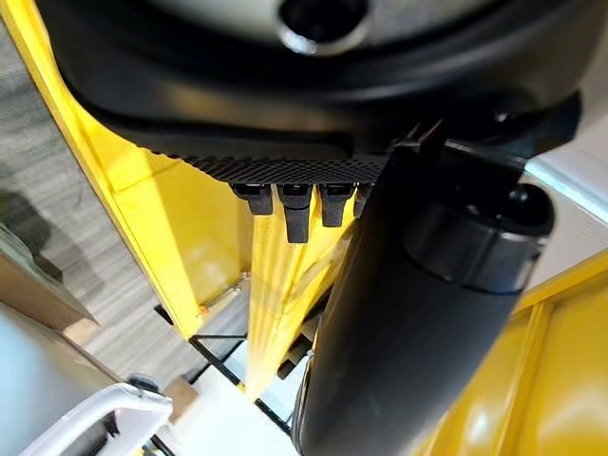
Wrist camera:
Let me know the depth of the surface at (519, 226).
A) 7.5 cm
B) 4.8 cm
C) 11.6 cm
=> B
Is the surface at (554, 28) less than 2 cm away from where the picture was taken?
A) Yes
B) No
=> B
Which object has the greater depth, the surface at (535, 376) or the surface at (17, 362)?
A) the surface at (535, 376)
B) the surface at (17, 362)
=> A
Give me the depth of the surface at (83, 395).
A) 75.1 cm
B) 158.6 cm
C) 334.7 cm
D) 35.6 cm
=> D
